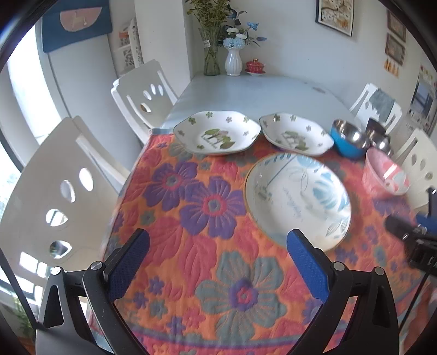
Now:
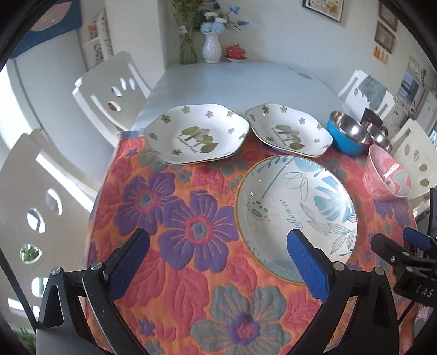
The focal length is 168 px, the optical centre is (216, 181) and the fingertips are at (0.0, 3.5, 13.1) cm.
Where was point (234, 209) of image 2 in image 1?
[243, 191]
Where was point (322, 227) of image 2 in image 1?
[319, 213]
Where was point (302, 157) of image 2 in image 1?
[303, 155]
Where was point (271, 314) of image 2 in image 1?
[269, 283]
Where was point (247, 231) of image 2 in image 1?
[253, 209]
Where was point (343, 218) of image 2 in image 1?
[338, 208]
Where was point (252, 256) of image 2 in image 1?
[256, 228]
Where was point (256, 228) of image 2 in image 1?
[261, 207]
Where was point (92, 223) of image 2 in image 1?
[121, 197]
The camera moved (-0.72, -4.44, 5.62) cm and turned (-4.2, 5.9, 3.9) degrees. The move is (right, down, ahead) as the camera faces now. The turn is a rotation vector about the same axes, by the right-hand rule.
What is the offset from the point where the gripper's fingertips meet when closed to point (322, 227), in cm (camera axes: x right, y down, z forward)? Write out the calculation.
Match in image 1: (319, 213)
Lens distortion: too large to triangulate
Depth: about 21.1 cm
Right of the camera: about 16.1 cm
Down from the camera: about 6.8 cm
From the fingertips = (right, down, depth) - fingertips = (16.1, 6.8, 21.1) - (0.0, 3.5, 13.1) = (16.1, 3.3, 8.0) cm
Would the fingertips close on that exact spot? no
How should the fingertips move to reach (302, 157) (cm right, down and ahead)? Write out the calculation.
Match in image 1: (303, 155)
Lens distortion: too large to triangulate
Depth: about 25.7 cm
Right of the camera: about 14.5 cm
Down from the camera: about -4.2 cm
From the fingertips = (right, down, depth) - fingertips = (14.5, -4.2, 25.7) - (0.0, 3.5, 13.1) = (14.5, -7.7, 12.6) cm
Would the fingertips close on that exact spot? no
